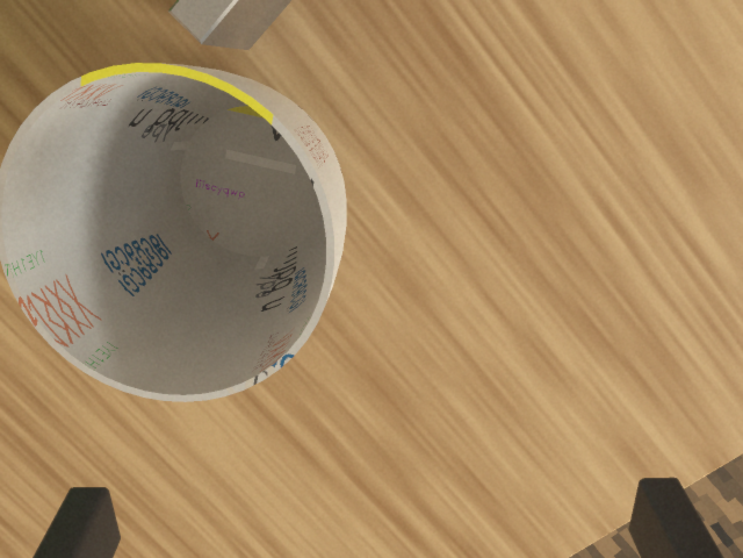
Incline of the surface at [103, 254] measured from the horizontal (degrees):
84
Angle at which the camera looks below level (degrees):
72
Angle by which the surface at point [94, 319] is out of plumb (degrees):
2
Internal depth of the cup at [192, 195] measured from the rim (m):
0.092
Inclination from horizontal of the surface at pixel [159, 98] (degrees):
82
